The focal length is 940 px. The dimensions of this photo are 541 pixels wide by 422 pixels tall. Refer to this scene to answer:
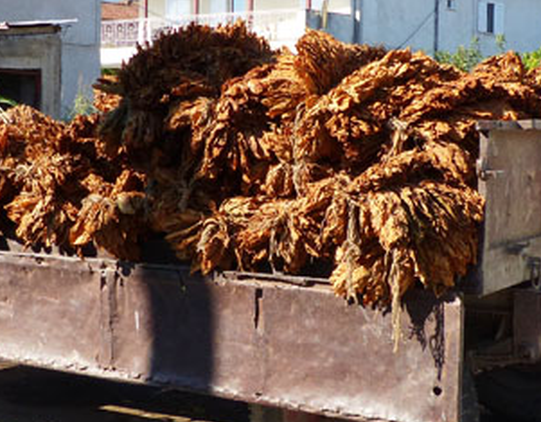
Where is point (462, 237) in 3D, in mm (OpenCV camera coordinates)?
(666, 89, 3376)

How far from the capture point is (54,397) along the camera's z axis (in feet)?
19.3

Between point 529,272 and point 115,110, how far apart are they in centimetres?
186

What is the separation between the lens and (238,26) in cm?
445

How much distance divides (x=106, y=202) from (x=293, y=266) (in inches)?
33.6

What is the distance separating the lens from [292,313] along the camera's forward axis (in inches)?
145

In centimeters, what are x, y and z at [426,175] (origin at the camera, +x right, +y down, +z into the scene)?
(57, -14, 353)

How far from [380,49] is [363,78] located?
0.50m

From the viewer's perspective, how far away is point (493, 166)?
352cm

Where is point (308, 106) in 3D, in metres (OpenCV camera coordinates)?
(0.15, -0.41, 3.69)

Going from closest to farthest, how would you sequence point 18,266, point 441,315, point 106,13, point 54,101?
point 441,315
point 18,266
point 54,101
point 106,13

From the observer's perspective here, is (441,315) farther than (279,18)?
No

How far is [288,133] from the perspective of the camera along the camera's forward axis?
12.4ft

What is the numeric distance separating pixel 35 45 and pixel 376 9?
1748 centimetres

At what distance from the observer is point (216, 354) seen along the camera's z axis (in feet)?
12.6

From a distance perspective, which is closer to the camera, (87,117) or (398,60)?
(398,60)

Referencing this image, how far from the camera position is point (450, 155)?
11.3ft

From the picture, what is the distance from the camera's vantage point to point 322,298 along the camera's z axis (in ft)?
11.9

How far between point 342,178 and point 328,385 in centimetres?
79

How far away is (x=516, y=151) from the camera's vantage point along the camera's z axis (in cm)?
374

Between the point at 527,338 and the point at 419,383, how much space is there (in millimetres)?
655

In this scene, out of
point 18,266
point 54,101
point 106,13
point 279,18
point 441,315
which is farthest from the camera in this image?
point 106,13

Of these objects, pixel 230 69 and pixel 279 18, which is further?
pixel 279 18
